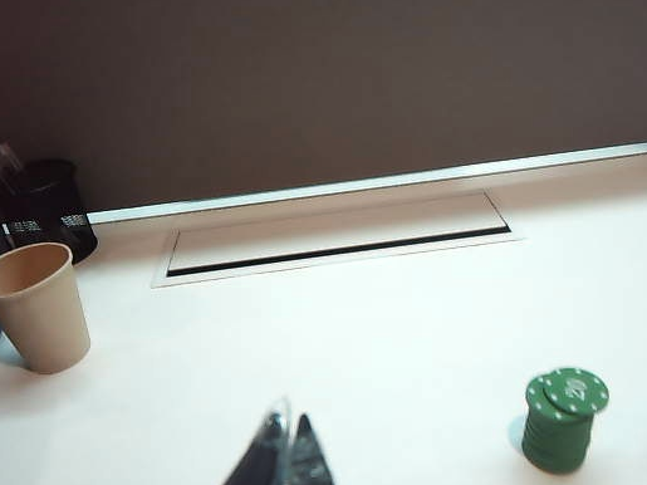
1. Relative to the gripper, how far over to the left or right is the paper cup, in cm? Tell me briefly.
Maybe 23.6 cm to the left.
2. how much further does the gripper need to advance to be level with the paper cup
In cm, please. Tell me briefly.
29.1 cm along the approach axis.
